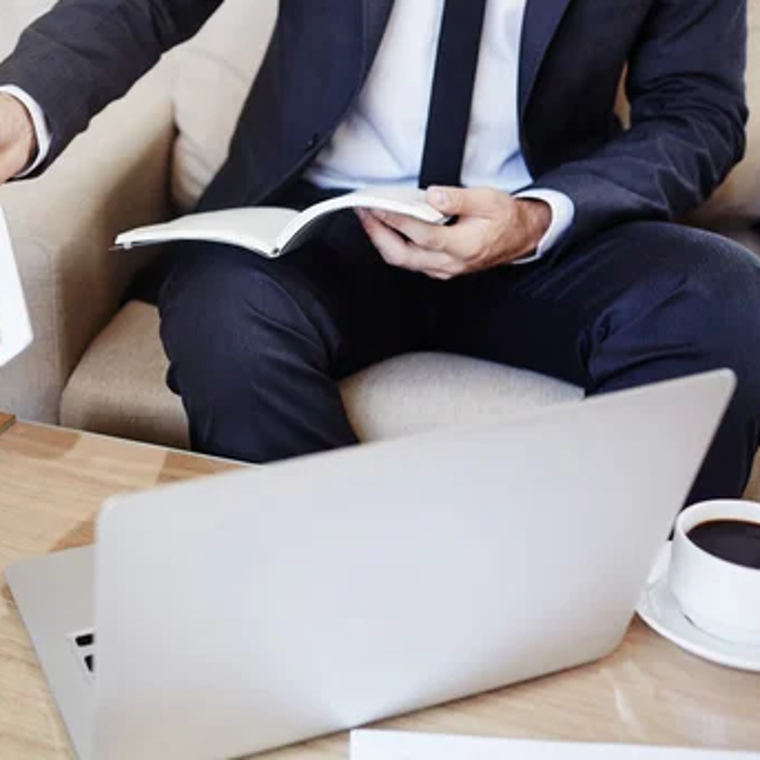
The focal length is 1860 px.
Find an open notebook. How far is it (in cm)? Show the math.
Pixel: (278, 220)
Opposite edges: (118, 242), (446, 216)
Apparent span = √((446 − 118)² + (242 − 216)²) = 329 px
True span ≈ 32.0 cm
Distance = focal length × true span ÷ apparent span = 1860 × 32.0 ÷ 329 = 180.9 cm
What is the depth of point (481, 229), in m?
1.821
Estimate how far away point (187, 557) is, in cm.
122.0
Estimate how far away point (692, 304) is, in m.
1.833
